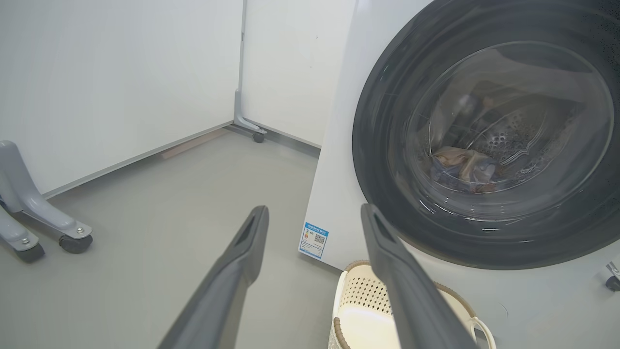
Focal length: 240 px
Quick check: width of the small blue label located at (315,234)?
A. 12.1 cm B. 5.8 cm

B. 5.8 cm

